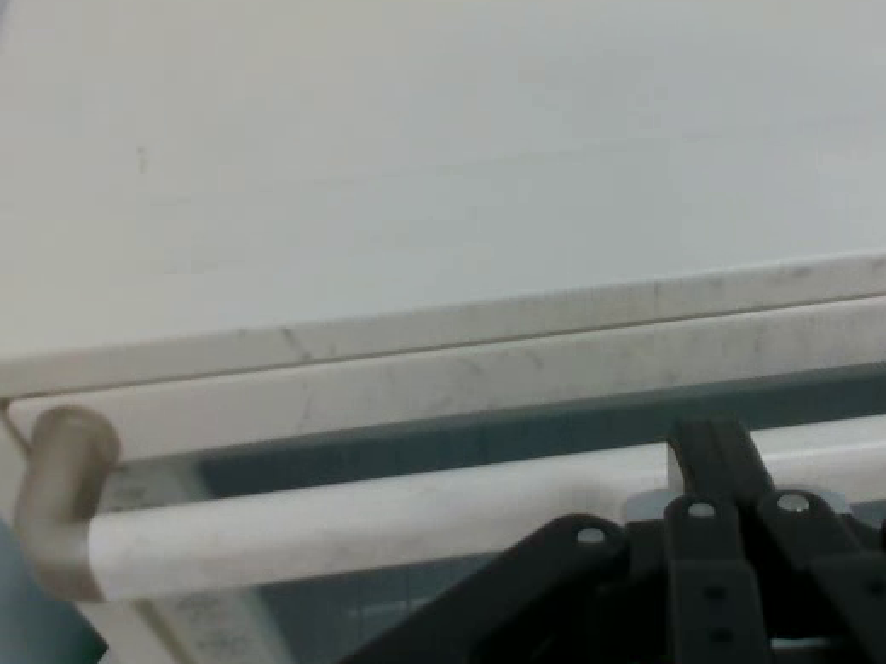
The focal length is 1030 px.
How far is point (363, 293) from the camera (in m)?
0.250
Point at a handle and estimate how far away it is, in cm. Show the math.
Pixel: (74, 441)
Opposite edges: (54, 595), (75, 407)
Apparent size = √((75 − 54)² + (595 − 407)²) = 189 px
True size ≈ 4.5 cm
Distance = focal length × true size ÷ apparent size = 1030 × 4.5 ÷ 189 = 24.5 cm
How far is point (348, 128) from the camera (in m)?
0.290
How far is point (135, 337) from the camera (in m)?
0.241
